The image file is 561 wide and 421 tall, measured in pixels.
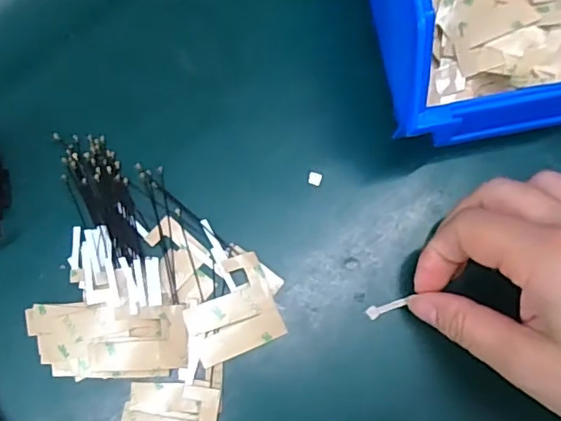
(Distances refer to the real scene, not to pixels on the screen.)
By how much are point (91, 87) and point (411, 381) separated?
8.23 inches

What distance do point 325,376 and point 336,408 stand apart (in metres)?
0.015

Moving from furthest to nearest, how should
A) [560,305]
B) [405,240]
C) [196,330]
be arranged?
[405,240] → [196,330] → [560,305]

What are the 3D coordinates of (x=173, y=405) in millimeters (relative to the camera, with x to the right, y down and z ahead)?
(-48, 88, 234)

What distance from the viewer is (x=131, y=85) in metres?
0.280

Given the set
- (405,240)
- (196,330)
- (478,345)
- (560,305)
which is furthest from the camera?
(405,240)

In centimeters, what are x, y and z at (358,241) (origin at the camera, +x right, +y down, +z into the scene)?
(3.5, 1.6, 26.7)

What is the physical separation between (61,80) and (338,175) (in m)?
0.145

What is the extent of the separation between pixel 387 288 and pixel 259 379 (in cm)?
7.3

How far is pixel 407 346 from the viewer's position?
0.254 m

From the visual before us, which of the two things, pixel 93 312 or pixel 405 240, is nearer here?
pixel 93 312

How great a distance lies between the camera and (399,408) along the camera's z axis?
24.7 centimetres

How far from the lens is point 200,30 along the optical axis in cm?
29.3

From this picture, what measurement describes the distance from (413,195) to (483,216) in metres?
0.054

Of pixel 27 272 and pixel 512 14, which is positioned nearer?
pixel 27 272

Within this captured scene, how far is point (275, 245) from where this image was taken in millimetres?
263

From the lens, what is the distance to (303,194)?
271 mm

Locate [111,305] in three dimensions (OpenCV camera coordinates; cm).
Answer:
(-7.7, 4.3, 23.6)

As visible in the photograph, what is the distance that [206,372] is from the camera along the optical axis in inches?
9.42

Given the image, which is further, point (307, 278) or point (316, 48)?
point (316, 48)

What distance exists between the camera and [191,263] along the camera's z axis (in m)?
0.256

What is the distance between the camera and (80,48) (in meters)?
0.280
